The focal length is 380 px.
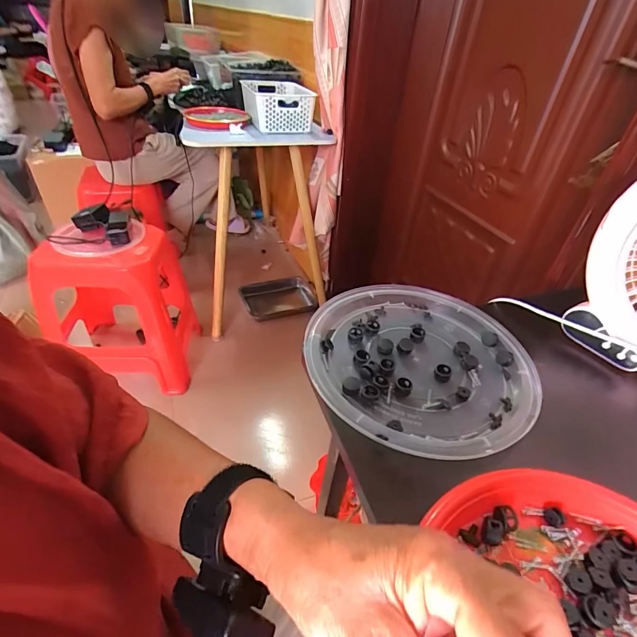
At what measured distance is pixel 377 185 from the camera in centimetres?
141.1

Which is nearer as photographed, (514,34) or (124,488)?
(124,488)

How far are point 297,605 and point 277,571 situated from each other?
18 mm

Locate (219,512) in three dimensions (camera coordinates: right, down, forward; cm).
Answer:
(-5.6, 10.9, 21.0)

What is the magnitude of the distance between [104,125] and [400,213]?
105.4 cm

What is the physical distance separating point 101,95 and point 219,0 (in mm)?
1377

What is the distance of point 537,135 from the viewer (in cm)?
83.0

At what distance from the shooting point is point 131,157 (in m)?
1.27

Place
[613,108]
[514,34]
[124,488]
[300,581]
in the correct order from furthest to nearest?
[514,34], [613,108], [124,488], [300,581]

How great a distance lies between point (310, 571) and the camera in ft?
0.54

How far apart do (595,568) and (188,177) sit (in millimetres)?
1568

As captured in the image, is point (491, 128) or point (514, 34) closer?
point (491, 128)

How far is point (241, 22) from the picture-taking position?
1946mm

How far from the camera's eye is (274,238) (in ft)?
6.74

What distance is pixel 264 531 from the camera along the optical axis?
19.0cm

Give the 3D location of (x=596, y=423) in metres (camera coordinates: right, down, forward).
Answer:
(0.319, 0.121, 0.431)

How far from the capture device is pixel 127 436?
272 mm

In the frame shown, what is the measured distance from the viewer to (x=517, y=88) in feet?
2.77

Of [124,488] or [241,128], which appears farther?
[241,128]

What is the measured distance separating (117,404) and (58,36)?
1.34 meters

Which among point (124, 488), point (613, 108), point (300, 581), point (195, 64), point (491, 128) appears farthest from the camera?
point (195, 64)

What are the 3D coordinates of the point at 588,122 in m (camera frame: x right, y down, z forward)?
(0.533, -0.388, 0.741)

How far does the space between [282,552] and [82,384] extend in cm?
19.8
